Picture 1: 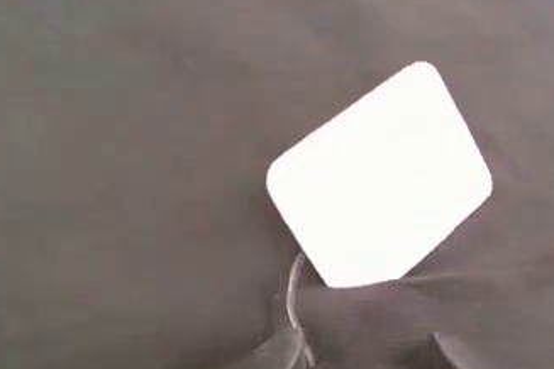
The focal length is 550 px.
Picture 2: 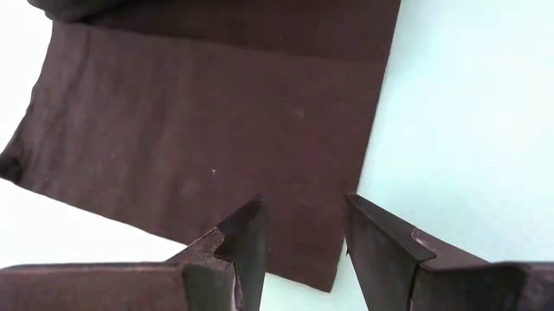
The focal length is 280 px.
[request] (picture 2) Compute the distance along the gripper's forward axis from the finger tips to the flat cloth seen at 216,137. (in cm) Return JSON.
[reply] {"estimate_cm": 6.0}
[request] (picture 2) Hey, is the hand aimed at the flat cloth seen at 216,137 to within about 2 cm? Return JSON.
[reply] {"estimate": false}
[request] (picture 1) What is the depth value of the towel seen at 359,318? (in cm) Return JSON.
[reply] {"estimate_cm": 12.9}
